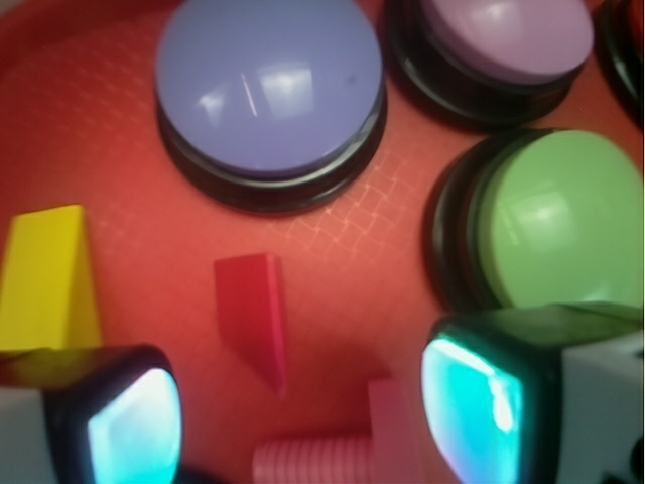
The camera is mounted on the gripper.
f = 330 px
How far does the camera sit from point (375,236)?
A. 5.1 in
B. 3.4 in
A. 5.1 in
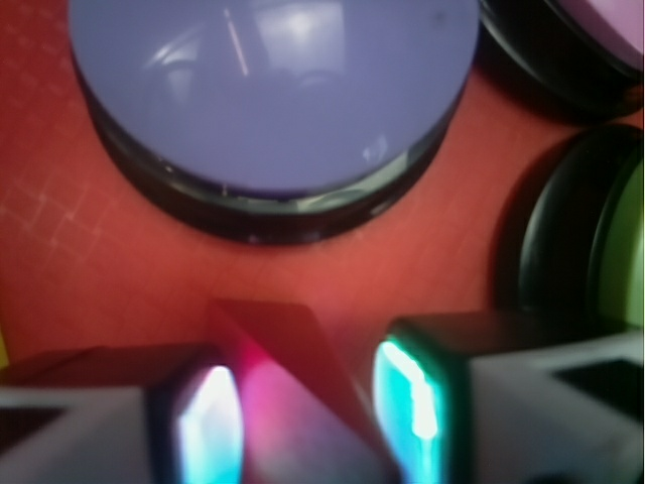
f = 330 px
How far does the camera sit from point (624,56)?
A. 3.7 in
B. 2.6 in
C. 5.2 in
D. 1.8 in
B. 2.6 in
